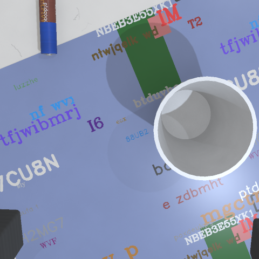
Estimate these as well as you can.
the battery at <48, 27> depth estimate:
35.3 centimeters
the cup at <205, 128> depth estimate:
37.9 centimeters
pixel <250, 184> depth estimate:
39.3 centimeters
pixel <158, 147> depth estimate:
28.6 centimeters
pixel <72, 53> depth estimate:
37.0 centimeters
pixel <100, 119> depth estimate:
38.0 centimeters
